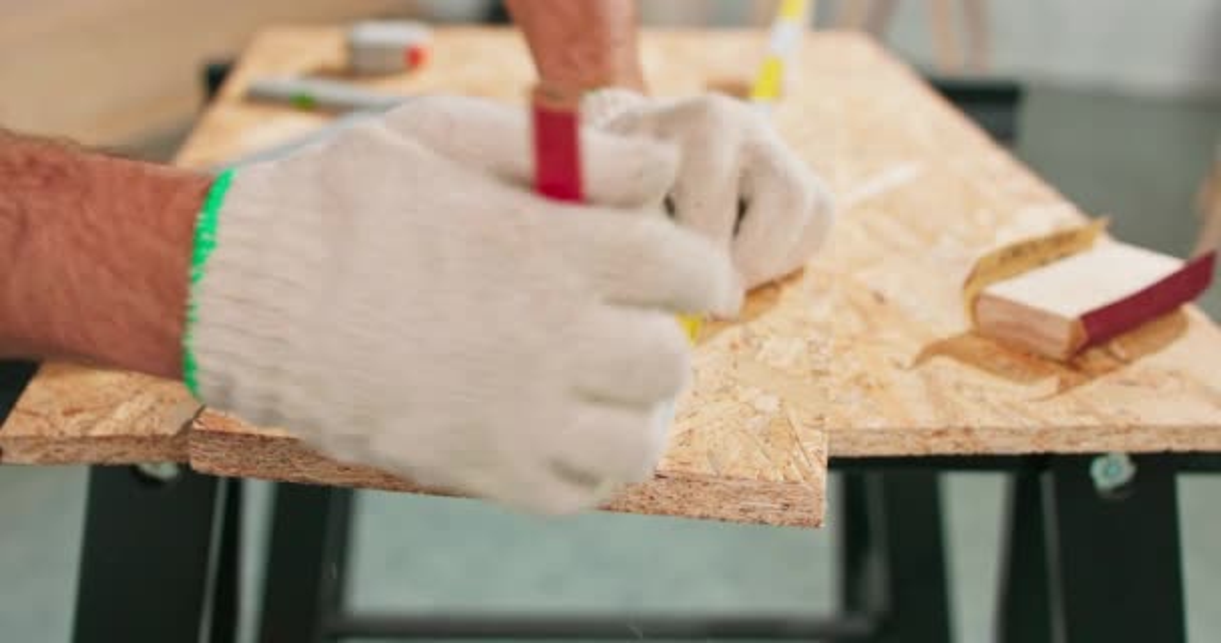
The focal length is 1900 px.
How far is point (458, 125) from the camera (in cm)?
66.1
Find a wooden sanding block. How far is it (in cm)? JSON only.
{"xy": [1077, 290], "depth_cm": 84.9}
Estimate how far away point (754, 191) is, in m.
0.811
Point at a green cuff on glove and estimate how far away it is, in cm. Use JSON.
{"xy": [199, 268], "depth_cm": 66.4}
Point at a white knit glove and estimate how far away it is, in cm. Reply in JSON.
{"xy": [456, 304], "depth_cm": 64.2}
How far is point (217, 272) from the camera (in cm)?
66.1
